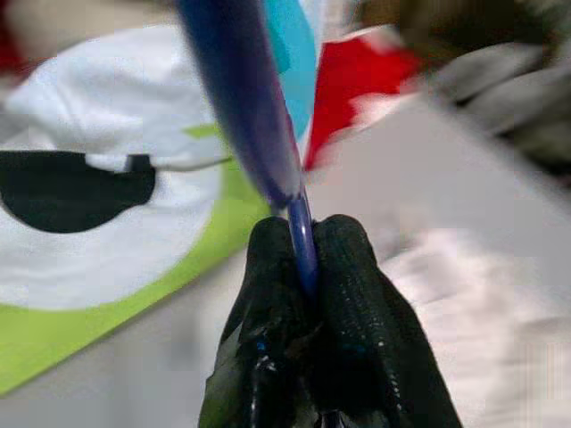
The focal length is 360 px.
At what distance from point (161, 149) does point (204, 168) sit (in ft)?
0.116

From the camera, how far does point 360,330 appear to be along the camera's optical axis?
0.192 ft

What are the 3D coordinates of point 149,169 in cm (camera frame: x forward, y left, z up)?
(27.2, 10.4, 3.0)

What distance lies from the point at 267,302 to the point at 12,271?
0.753ft

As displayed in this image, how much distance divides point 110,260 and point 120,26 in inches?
7.35

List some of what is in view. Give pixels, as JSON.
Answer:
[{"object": "thin blue plastic hanger", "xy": [245, 107]}]

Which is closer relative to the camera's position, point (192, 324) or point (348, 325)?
point (348, 325)

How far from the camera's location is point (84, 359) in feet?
0.679

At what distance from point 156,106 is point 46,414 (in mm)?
201

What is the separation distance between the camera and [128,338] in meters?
0.223

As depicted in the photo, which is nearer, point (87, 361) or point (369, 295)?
point (369, 295)

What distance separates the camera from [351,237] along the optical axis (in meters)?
0.077

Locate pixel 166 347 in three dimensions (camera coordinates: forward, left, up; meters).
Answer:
(0.227, 0.077, -0.087)

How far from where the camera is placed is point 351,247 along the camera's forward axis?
7.4 cm

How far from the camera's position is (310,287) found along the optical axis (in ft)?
0.234

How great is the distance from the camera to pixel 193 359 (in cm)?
22.8

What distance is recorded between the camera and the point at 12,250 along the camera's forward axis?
22.7 cm
